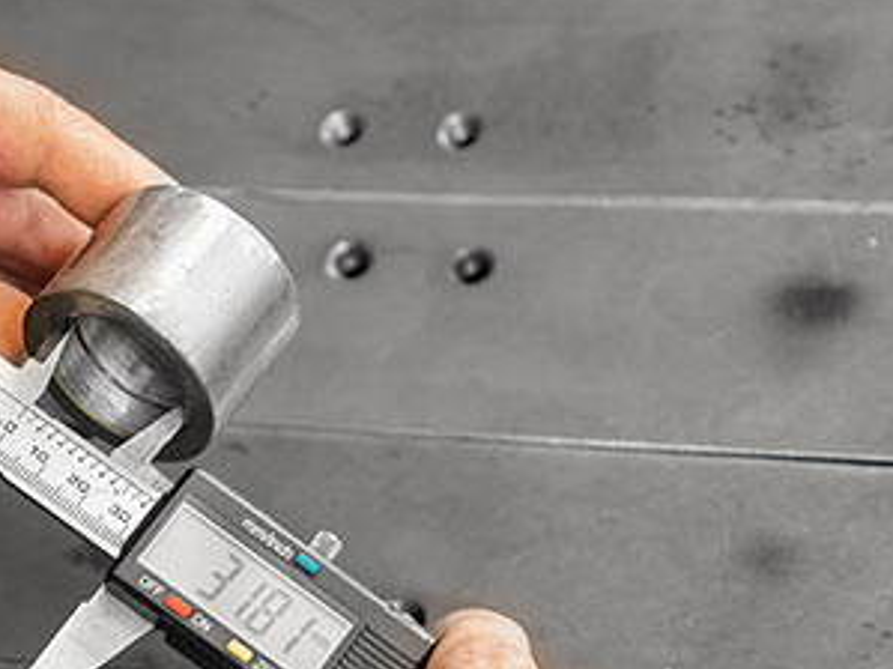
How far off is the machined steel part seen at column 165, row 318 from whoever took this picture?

Around 0.557 metres

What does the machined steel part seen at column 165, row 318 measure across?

Around 0.039 metres

